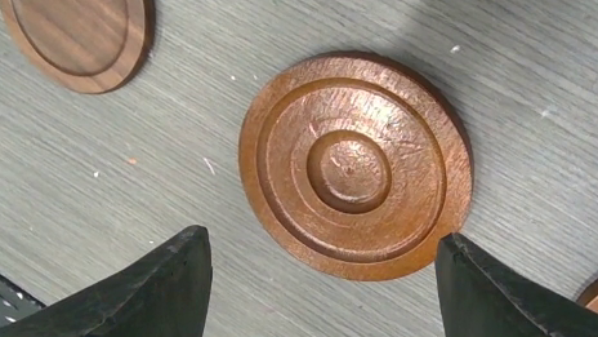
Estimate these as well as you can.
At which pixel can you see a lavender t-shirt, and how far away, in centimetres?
I don't see the lavender t-shirt anywhere in the frame.
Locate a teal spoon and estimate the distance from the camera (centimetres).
I don't see any teal spoon in this image.
